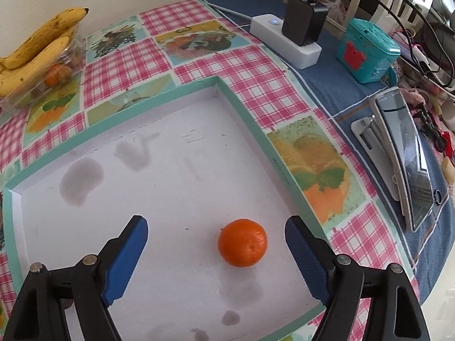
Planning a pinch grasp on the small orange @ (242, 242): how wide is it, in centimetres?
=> 3.5
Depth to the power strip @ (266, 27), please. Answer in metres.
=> 0.249
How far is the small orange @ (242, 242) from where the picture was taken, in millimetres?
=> 132
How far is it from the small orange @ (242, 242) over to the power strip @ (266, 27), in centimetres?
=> 28.9
